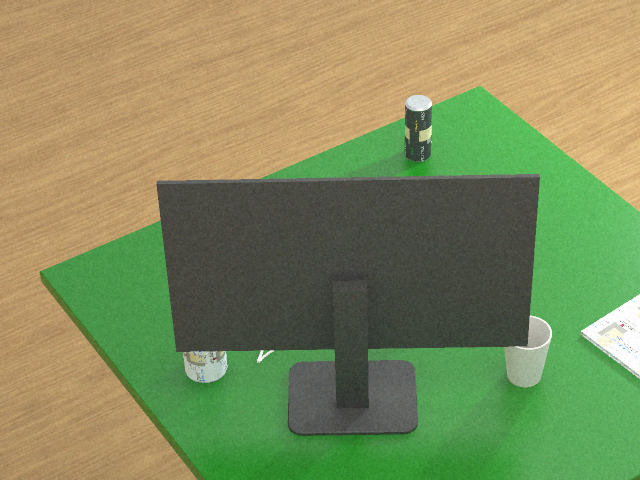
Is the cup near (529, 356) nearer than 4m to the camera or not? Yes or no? Yes
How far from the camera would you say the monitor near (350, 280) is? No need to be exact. 2.7m, roughly.
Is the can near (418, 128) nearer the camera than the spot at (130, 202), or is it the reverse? The can near (418, 128) is in front.
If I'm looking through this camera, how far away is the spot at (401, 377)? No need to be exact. I'd say 2.9m.
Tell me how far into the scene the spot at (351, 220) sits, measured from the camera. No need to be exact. Somewhere near 2.6m.
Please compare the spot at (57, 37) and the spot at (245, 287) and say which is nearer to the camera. The spot at (245, 287) sits closer.
